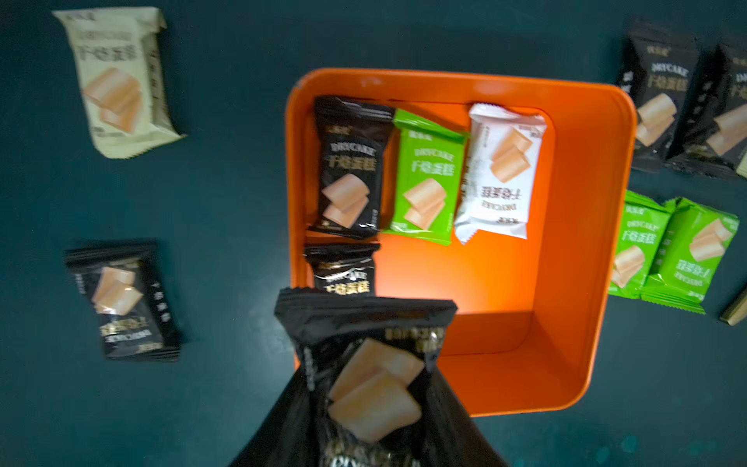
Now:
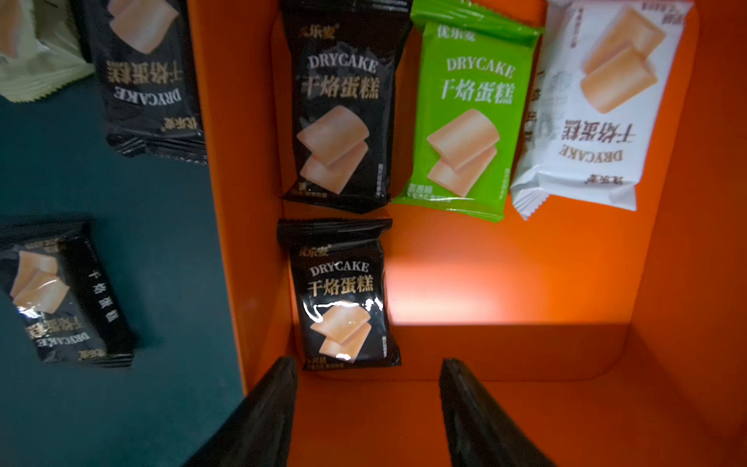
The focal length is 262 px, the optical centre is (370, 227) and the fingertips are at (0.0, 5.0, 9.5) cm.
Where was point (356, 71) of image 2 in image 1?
[361, 154]
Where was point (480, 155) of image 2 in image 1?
[435, 205]
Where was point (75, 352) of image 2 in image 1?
[135, 346]
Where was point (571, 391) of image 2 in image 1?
[498, 359]
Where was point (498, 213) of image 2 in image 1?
[447, 240]
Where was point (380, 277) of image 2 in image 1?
[373, 282]
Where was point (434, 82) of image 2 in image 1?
[407, 162]
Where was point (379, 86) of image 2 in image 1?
[376, 163]
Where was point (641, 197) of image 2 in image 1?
[529, 231]
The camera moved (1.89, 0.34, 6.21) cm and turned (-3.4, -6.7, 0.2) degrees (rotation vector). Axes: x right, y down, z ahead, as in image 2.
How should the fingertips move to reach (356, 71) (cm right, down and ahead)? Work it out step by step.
Same point in image 1: (361, 154)
Lens distortion: small
With the camera's turn undone = (361, 154) rotated by (3.4, 6.7, -0.2) degrees = (392, 137)
Parallax in y = 137 − 71 = 66 px
Pixels from centre = 137 − 227 = -90 px
Depth = (focal length × move down − pixels from centre × move ahead) ÷ parallax = (262 × 0.34 − (-90) × 6.21) ÷ 66 = (89.08 − (-558.9)) ÷ 66 = 647.98 ÷ 66 = 9.8 cm
Right of the camera ≈ -0.5 cm
Down from the camera ≈ -5.5 cm
Offset = (right, down, depth) − fingertips = (-0.5, -5.5, 9.8) − (0.0, 5.0, 9.5) = (-0.5, -10.5, 0.3) cm
Between the fingers? no
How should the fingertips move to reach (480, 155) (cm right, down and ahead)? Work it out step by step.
Same point in image 1: (435, 205)
Lens distortion: small
With the camera's turn undone = (435, 205) rotated by (3.4, 6.7, -0.2) degrees = (469, 188)
Parallax in y = 188 − 155 = 33 px
Pixels from centre = 188 − 227 = -39 px
Depth = (focal length × move down − pixels from centre × move ahead) ÷ parallax = (262 × 0.34 − (-39) × 6.21) ÷ 33 = (89.08 − (-242.19)) ÷ 33 = 331.27 ÷ 33 = 10.0 cm
Right of the camera = (x − centre x) × depth ÷ focal length = (480 − 370) × 10.0 ÷ 262 = 4.2 cm
Down from the camera = (y − centre y) × depth ÷ focal length = (155 − 227) × 10.0 ÷ 262 = -2.7 cm
Offset = (right, down, depth) − fingertips = (4.2, -2.7, 10.0) − (0.0, 5.0, 9.5) = (4.2, -7.7, 0.5) cm
Between the fingers? no
